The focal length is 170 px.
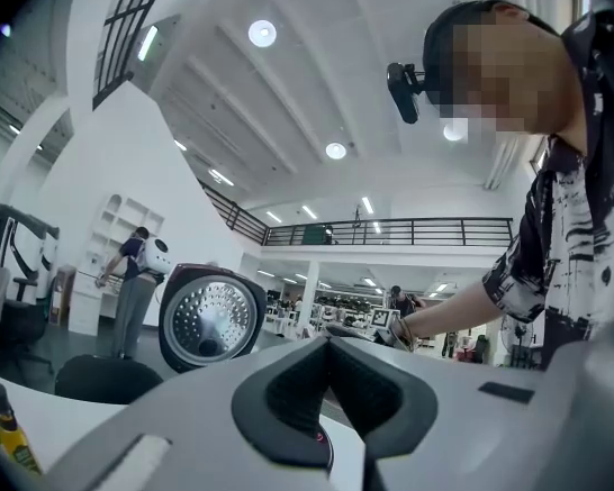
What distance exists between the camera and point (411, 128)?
12.493ft

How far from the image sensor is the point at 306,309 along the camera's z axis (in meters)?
4.53

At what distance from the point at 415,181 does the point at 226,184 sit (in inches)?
323.25

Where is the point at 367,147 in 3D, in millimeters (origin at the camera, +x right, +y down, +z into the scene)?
(1956, -3327, 5088)

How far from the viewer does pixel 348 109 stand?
409.0 cm

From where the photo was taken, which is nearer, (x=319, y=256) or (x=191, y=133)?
(x=319, y=256)

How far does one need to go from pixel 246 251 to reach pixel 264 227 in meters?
1.31

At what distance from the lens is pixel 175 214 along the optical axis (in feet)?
8.78

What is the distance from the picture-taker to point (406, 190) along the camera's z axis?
4.55 meters

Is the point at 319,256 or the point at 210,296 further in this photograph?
the point at 319,256

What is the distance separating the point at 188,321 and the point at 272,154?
7151 millimetres

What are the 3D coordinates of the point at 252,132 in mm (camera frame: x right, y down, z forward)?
(-2005, -4058, 5428)

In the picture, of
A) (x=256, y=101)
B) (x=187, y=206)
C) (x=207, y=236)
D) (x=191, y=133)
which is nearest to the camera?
(x=187, y=206)

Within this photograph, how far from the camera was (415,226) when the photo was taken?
3.91 meters

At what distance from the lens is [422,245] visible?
3364 mm

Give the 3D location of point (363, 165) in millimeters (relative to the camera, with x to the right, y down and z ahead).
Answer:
(1947, -2840, 5492)

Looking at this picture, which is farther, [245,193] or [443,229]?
[245,193]

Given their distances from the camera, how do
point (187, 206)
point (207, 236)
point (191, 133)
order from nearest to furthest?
point (187, 206) → point (207, 236) → point (191, 133)

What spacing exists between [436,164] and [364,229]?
317.1 centimetres

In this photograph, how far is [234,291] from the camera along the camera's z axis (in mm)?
413

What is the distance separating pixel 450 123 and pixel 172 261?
6.20 meters

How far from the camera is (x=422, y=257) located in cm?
332.3

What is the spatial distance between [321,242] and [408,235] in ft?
8.56
